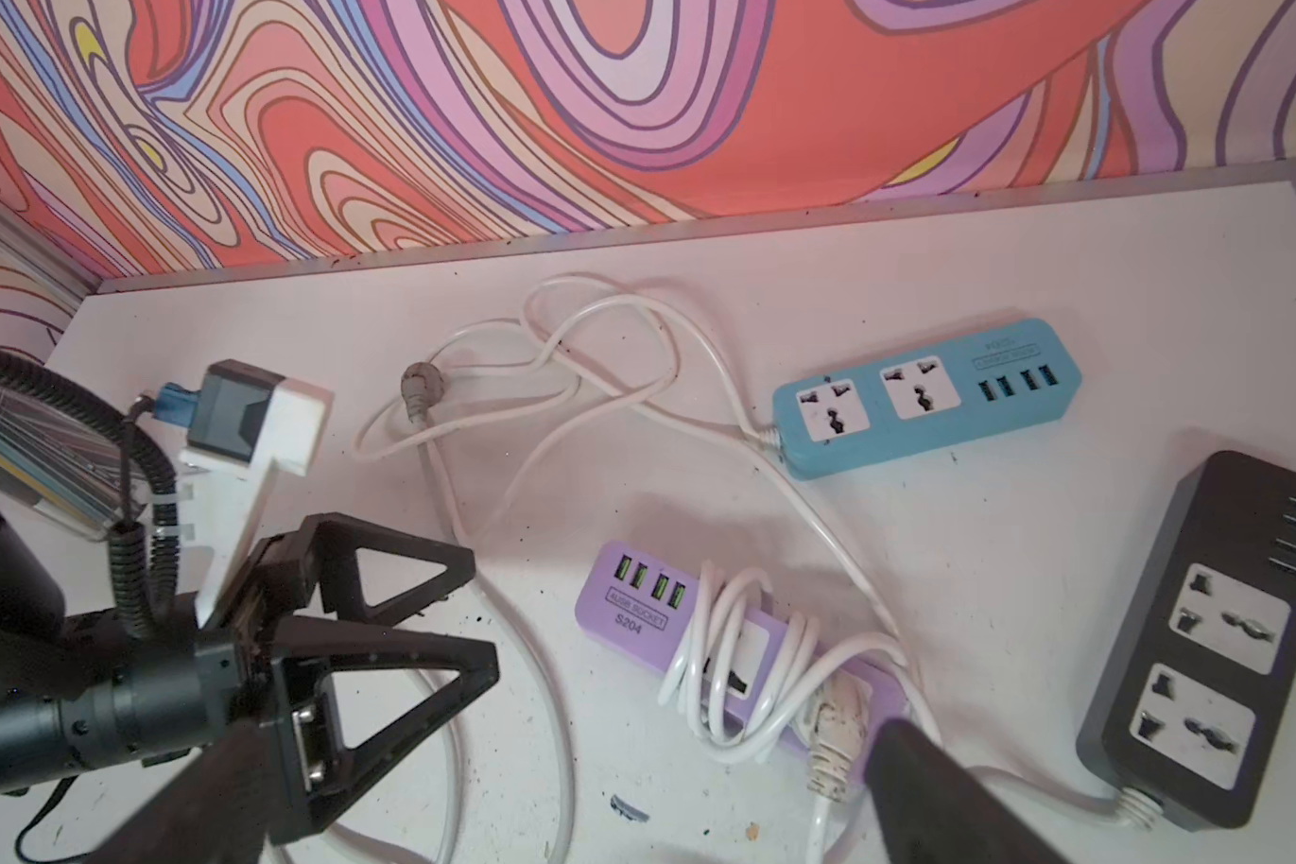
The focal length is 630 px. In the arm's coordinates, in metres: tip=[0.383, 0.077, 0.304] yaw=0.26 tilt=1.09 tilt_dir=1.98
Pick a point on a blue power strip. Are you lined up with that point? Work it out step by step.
Blue power strip: pixel (926, 394)
Going straight down, the gripper lands at: (722, 836)
Gap right in the image ~ 0.150 m
Gap up in the image ~ 0.205 m
Image right, in the arm's axes = (cos(yaw), sin(yaw)) = (cos(0.26), sin(0.26)) = (0.966, 0.257)
Image up, in the arm's axes = (-sin(yaw), cos(yaw)) = (-0.257, 0.966)
Move = gap right * image right + gap up * image up = 0.150 * (0.966, 0.257) + 0.205 * (-0.257, 0.966) = (0.092, 0.237) m
Target = tip + move = (0.383, 0.077) + (0.092, 0.237) = (0.475, 0.314) m
Length of the move = sqrt(0.092**2 + 0.237**2) = 0.254 m
Lined up (within 0.02 m)? 0.254 >= 0.02, so no
